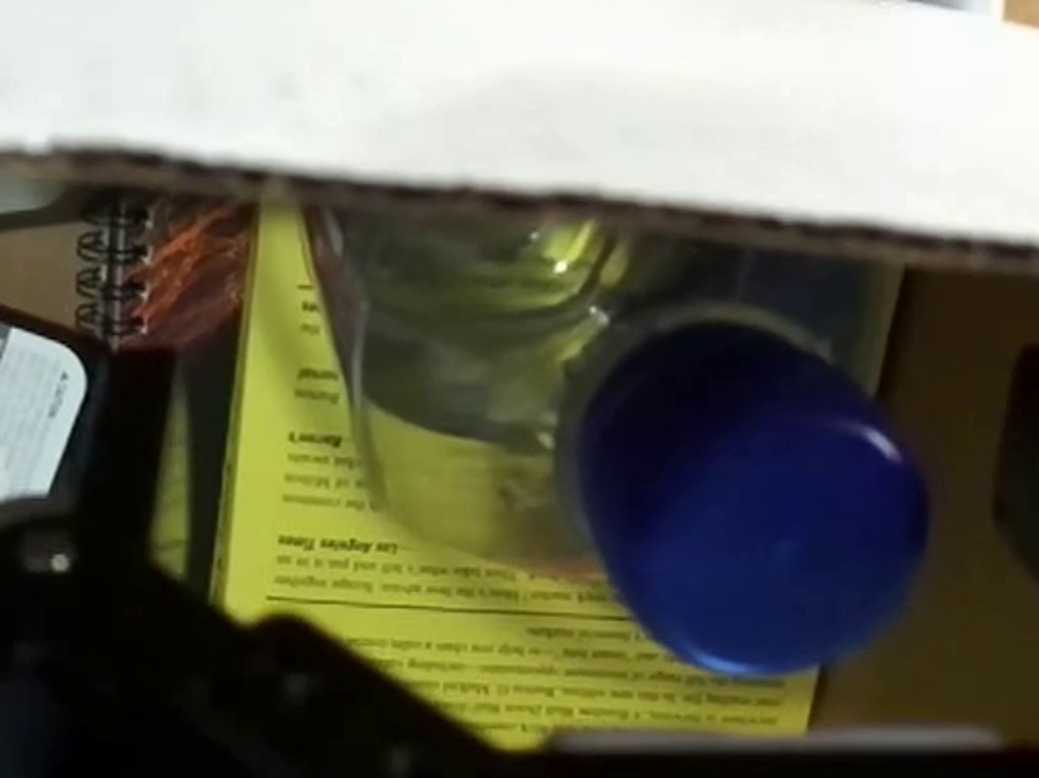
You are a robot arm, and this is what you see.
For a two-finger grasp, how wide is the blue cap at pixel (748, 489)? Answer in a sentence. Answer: The breadth of the blue cap at pixel (748, 489) is about 2.9 centimetres.
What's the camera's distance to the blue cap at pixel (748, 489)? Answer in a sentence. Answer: The camera depth at the blue cap at pixel (748, 489) is 13.5 centimetres.
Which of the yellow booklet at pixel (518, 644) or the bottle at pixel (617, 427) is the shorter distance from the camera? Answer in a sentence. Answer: Of the yellow booklet at pixel (518, 644) and the bottle at pixel (617, 427), the shallower in depth is the bottle.
